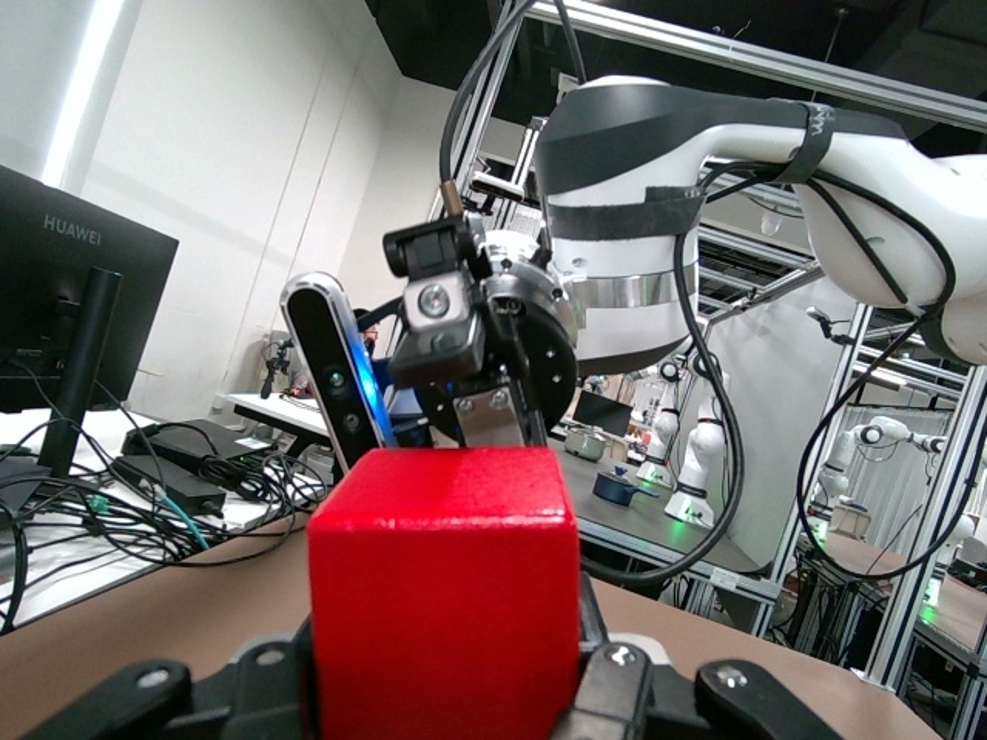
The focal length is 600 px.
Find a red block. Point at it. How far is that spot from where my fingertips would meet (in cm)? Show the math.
Where the fingertips would meet: at (460, 602), depth: about 16.4 cm
Red block: at (443, 551), depth: about 11.1 cm
Ahead = object depth - fingertip depth = 11.1 - 16.4 = -5.3 cm
Right of the fingertips: about 0.0 cm
Down from the fingertips: about -3.0 cm
Distance = sqrt(ahead^2 + right^2 + down^2) = sqrt((-5.3)^2 + 0.0^2 + (-3.0)^2) = 6.1 cm
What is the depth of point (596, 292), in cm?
38.1
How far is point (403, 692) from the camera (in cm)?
11.3
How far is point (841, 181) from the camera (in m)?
0.387
